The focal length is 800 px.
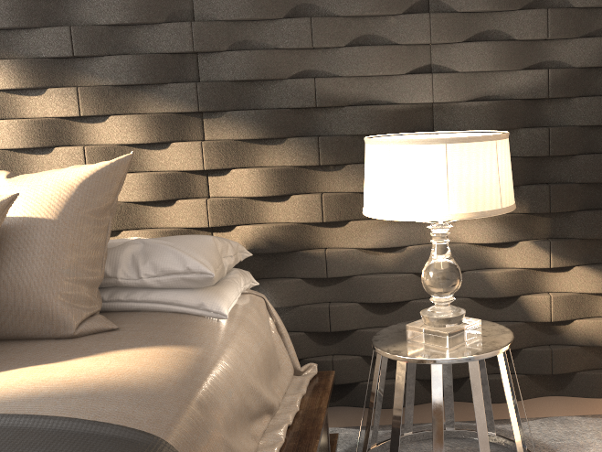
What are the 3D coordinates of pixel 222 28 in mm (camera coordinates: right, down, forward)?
(-257, -663, 2796)

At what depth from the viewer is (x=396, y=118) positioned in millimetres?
2765

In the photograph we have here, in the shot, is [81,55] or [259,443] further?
[81,55]

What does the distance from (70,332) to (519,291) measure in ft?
4.92

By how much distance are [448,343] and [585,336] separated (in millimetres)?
745

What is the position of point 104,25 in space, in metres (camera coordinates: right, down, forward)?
(-0.65, -0.67, 2.85)

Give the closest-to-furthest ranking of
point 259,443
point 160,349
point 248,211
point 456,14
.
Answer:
point 160,349 → point 259,443 → point 456,14 → point 248,211

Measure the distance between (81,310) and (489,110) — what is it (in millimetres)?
1446

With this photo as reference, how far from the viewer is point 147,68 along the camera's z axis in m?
2.83

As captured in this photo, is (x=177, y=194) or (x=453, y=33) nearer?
(x=453, y=33)

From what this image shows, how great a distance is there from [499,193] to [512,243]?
618mm

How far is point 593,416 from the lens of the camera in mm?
2907

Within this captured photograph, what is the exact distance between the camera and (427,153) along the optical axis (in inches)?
85.8

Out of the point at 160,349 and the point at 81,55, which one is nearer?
the point at 160,349

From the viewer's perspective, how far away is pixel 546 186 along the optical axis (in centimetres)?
273

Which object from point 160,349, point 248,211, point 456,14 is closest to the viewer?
point 160,349

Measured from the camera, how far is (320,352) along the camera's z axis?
2.95 metres

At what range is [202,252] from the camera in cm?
253

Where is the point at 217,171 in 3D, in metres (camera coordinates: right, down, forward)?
(-0.28, -0.19, 2.89)

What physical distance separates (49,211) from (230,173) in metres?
0.74

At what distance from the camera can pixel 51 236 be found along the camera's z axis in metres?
2.27

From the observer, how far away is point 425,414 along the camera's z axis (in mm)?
2998

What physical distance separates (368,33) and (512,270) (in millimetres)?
967
